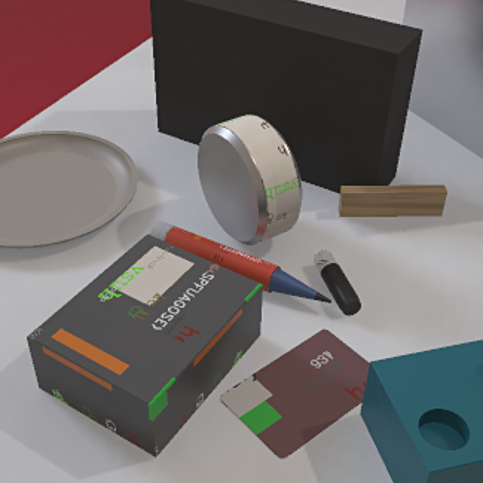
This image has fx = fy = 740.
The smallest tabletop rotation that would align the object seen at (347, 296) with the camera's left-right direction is 73°.
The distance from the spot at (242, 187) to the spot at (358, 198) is 102 mm.
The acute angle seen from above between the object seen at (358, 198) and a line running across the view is 2°.
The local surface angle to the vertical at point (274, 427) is 90°.
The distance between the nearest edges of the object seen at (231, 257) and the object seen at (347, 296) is 4 mm.
